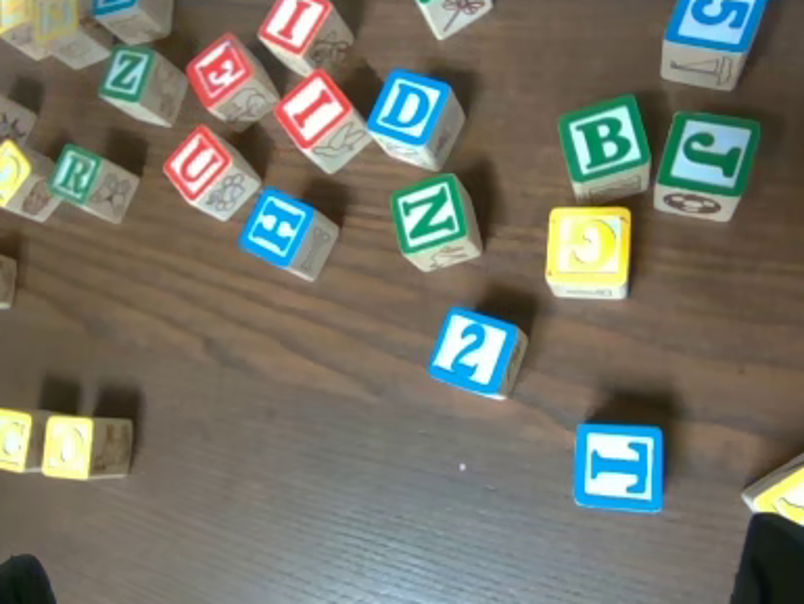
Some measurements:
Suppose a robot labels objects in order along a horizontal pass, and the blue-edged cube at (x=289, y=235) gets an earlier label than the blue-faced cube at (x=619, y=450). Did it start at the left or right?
Left.

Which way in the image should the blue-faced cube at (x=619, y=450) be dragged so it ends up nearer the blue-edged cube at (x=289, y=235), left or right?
Left.

